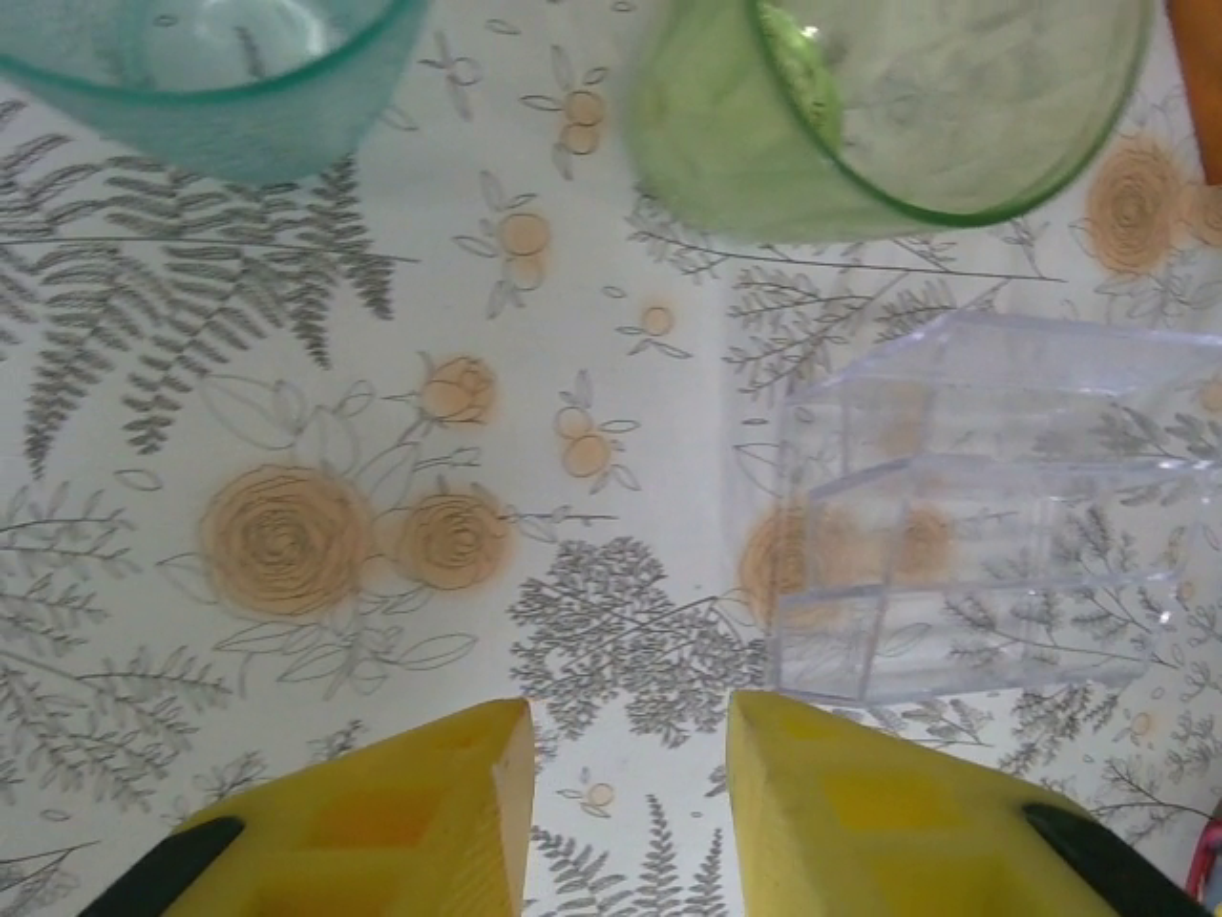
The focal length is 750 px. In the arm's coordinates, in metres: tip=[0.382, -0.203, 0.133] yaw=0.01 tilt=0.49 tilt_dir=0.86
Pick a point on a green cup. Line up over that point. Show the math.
Green cup: at (898, 98)
Spot straight below the gripper: (488, 552)
Gap right in the image ≈ 0.125 m
Gap up in the image ≈ 0.130 m
Image right, in the arm's axes = (cos(yaw), sin(yaw)) = (cos(0.01), sin(0.01)) = (1.000, 0.010)
Image up, in the arm's axes = (-sin(yaw), cos(yaw)) = (-0.010, 1.000)
Move = gap right · image right + gap up · image up = 0.125 · (1.000, 0.010) + 0.130 · (-0.010, 1.000) = (0.124, 0.131) m
Target = tip + move = (0.382, -0.203) + (0.124, 0.131) = (0.506, -0.072) m
Distance to move = √(0.124² + 0.131²) = 0.180 m
Already lined up (within 0.02 m)? 0.180 ≥ 0.02, so no
